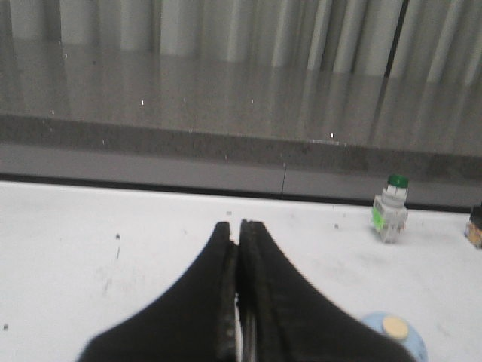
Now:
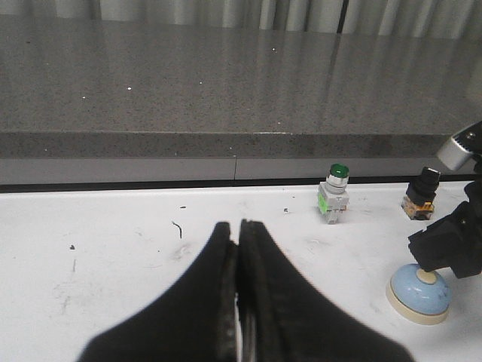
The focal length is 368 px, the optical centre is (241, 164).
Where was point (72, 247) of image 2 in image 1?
[118, 236]
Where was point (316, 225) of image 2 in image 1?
[371, 243]
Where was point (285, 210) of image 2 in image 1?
[336, 226]
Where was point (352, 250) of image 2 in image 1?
[412, 269]
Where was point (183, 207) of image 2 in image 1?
[229, 212]
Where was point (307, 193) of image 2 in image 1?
[360, 213]
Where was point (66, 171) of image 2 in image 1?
[118, 168]
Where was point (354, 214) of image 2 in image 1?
[412, 237]
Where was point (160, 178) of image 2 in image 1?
[207, 184]
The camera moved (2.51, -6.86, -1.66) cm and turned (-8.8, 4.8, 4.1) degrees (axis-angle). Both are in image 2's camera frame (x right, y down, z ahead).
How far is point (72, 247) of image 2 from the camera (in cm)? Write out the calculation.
Same point in image 1: (118, 236)
Lens distortion: small
With the camera's turn undone = (118, 236) rotated by (8.8, -4.8, -4.1) degrees = (89, 190)
Shift in y = 190 − 247 = -57 px
Pixels from centre = 190 − 164 = 26 px
Depth = (focal length × move down − pixels from centre × move ahead) ÷ shift = (368 × (-6.86) − 26 × (-1.66)) ÷ (-57) = (-2524.48 − (-43.16)) ÷ (-57) = -2481.32 ÷ (-57) = 43.5 cm
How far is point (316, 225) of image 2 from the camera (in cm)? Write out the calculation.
Same point in image 1: (371, 243)
Lens distortion: small
With the camera's turn undone = (371, 243) rotated by (8.8, -4.8, -4.1) degrees = (338, 176)
Shift in y = 176 − 225 = -49 px
Pixels from centre = 176 − 164 = 12 px
Depth = (focal length × move down − pixels from centre × move ahead) ÷ shift = (368 × (-6.86) − 12 × (-1.66)) ÷ (-49) = (-2524.48 − (-19.92)) ÷ (-49) = -2504.56 ÷ (-49) = 51.1 cm
